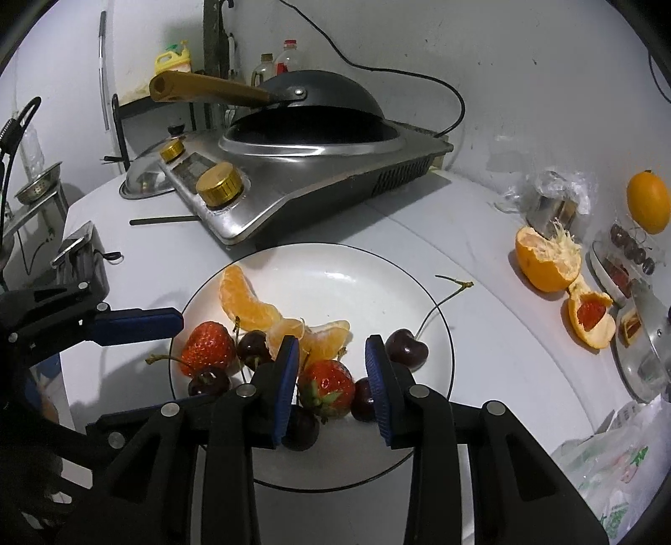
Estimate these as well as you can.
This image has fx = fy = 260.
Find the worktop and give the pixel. x=482, y=336
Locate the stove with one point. x=294, y=185
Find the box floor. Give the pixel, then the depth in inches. This photo doesn't show any box floor.
